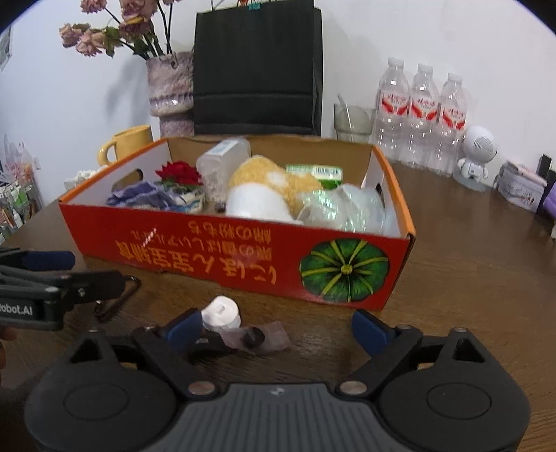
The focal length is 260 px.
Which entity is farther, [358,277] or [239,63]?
[239,63]

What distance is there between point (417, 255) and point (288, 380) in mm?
184

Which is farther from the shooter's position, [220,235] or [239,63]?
[239,63]

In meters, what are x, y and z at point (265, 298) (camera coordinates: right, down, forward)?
(-0.010, 0.037, 0.196)

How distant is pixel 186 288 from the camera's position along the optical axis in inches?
8.01

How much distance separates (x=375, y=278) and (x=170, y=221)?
0.478ft

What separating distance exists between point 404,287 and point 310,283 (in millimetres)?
93

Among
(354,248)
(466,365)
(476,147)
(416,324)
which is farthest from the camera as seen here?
(476,147)

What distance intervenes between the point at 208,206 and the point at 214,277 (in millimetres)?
134

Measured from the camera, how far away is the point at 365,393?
0.054 m

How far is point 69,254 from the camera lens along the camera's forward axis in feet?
0.620

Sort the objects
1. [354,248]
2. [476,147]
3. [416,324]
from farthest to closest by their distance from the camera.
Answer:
[476,147] → [416,324] → [354,248]

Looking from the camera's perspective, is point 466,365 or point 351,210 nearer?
point 466,365

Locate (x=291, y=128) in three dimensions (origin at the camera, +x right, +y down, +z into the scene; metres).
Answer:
(0.023, -0.223, 0.434)

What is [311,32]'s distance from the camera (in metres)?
0.313

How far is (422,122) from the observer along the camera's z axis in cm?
39.8

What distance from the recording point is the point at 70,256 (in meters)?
0.189

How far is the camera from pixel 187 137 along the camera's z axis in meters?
0.359

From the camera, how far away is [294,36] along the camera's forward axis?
1.071 feet

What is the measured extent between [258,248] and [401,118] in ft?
1.409

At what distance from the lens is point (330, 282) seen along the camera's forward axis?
0.566 feet

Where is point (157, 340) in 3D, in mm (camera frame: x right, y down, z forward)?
(-41, 30, 77)

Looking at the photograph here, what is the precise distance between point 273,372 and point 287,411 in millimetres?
109
